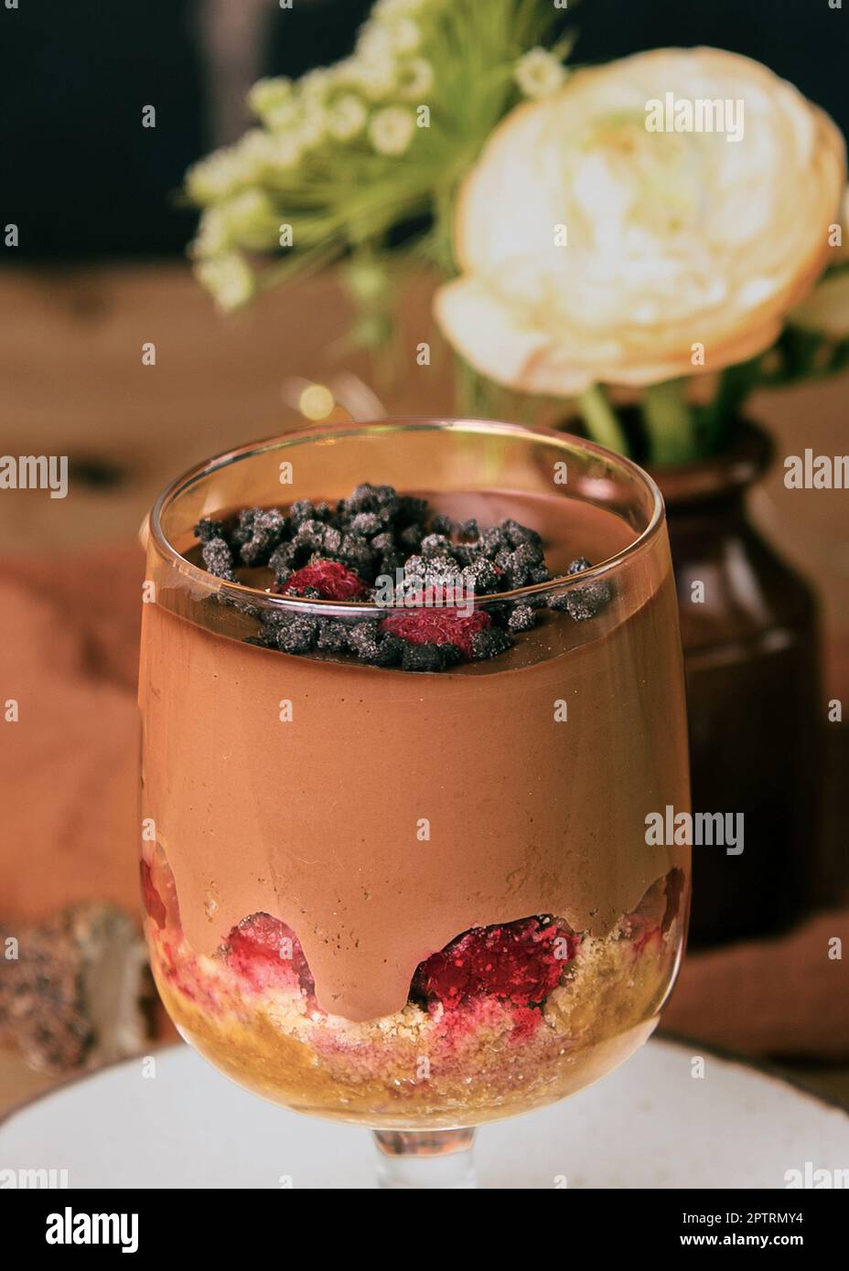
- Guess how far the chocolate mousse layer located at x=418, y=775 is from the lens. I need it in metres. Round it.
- about 0.37 metres
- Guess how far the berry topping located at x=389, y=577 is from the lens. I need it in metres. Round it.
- about 0.40 metres
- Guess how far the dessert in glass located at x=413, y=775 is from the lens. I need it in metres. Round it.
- about 0.37 metres
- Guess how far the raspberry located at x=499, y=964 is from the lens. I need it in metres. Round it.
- about 0.38 metres
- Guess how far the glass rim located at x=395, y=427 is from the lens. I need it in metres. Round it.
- about 0.44 metres
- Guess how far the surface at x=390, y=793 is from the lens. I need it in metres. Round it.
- about 0.37 metres
